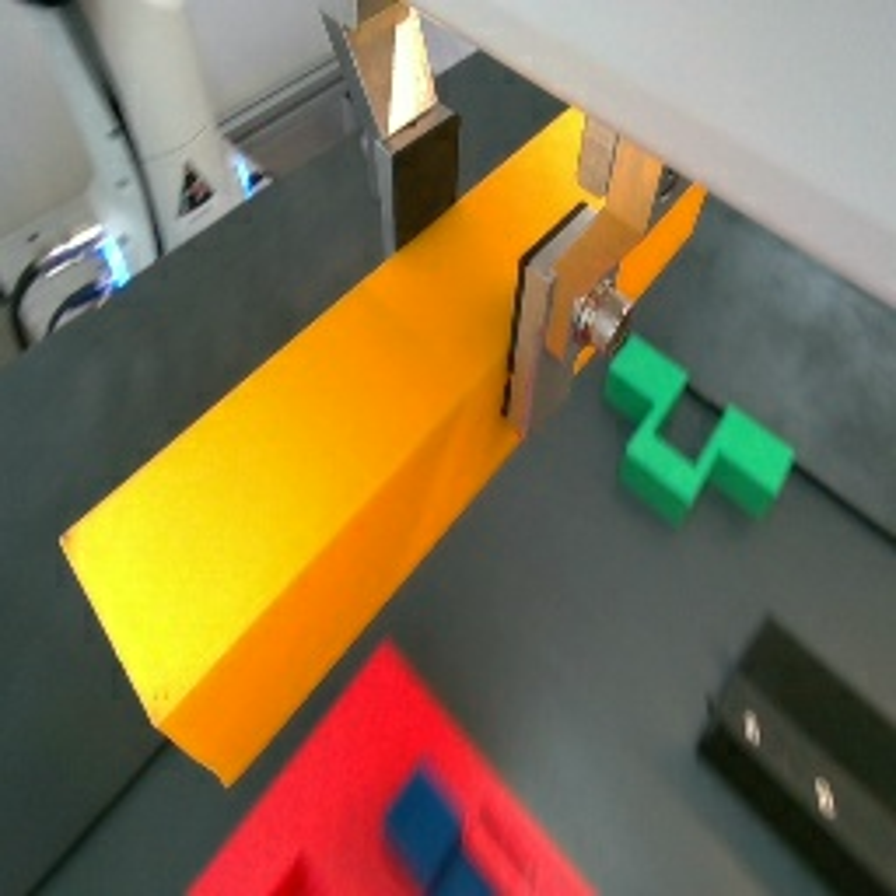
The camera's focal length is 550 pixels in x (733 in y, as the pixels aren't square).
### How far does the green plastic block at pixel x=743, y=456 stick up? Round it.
I'd say 0.03 m.

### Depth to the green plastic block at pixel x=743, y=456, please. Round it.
Somewhere near 0.46 m.

